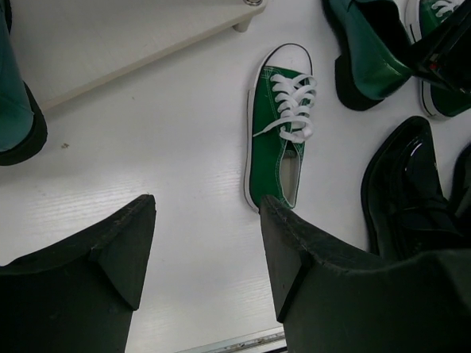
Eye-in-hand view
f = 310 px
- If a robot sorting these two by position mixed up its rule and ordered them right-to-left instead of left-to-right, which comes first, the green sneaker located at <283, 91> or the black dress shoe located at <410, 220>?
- the black dress shoe
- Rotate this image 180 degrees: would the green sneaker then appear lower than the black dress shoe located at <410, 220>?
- yes
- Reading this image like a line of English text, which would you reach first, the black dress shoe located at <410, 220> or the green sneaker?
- the green sneaker
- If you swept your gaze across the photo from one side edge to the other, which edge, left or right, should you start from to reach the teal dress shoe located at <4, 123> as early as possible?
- left
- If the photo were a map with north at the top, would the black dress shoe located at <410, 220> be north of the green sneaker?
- no
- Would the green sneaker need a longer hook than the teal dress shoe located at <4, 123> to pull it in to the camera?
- yes
